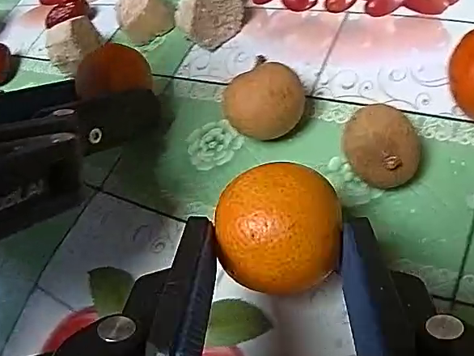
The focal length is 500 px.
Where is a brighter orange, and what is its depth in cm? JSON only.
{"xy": [277, 226], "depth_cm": 11.1}
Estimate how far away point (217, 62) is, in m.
0.216
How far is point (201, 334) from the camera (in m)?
0.090
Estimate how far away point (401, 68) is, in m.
0.180
